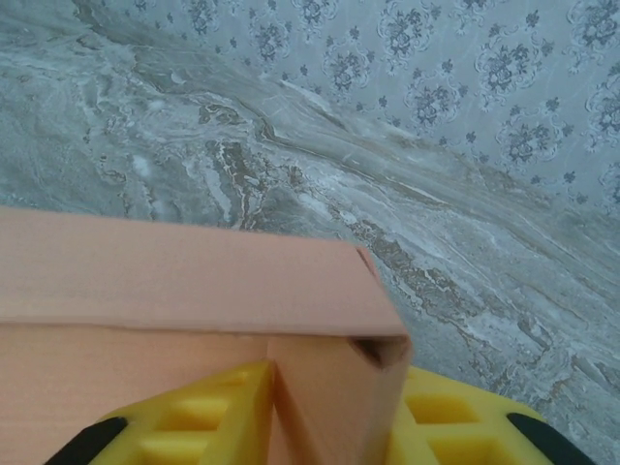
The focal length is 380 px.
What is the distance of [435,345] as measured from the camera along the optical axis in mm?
254

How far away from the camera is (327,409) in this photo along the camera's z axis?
0.231 feet

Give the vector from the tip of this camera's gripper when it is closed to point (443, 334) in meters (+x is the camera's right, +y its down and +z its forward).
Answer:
(0.090, 0.035, 0.167)

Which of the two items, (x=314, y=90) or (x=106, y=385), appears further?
(x=314, y=90)

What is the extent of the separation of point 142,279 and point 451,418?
2.42 inches

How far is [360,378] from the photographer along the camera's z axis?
0.060m

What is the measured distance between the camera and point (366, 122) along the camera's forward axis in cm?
46.0

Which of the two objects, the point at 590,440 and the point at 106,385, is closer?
the point at 106,385

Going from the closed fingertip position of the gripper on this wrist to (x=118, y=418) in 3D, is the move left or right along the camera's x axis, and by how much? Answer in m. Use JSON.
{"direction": "left", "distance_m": 0.034}

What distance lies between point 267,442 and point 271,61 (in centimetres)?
51.8

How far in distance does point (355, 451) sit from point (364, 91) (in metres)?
0.473

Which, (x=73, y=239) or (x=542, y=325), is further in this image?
(x=542, y=325)

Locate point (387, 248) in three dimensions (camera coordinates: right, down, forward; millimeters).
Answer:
(62, 13, 312)

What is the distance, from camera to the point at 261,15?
1.602 feet

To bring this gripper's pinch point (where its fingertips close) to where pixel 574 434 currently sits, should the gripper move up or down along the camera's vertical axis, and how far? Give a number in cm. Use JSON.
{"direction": "down", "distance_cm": 8.6}

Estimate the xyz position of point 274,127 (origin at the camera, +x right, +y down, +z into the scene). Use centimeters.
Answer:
(-4.0, -11.6, 41.7)

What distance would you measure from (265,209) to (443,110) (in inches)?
10.35

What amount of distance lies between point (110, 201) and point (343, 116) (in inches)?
11.09

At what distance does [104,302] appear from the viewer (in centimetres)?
5.6

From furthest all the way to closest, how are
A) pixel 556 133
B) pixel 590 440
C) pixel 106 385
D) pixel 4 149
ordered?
pixel 556 133, pixel 4 149, pixel 590 440, pixel 106 385

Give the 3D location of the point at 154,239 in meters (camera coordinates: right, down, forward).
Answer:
(-0.030, 0.001, 0.072)

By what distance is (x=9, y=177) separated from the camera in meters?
0.295

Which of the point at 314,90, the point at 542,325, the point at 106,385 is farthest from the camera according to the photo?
the point at 314,90

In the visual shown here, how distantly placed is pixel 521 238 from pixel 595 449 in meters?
0.181

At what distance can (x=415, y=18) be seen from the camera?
0.406 metres

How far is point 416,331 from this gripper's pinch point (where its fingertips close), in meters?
0.183

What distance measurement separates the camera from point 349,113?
46.9cm
